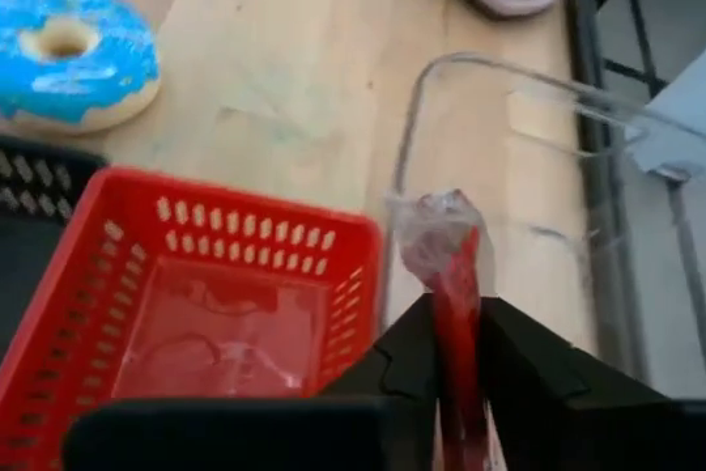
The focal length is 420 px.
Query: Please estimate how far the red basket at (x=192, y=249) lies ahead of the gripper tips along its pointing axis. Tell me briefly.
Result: Close to 3.5 in.
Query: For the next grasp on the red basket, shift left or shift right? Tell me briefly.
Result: Left, judging by the image.
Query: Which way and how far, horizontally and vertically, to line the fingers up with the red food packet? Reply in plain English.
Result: 0.1 in to the left and 0.6 in up to line up with the red food packet.
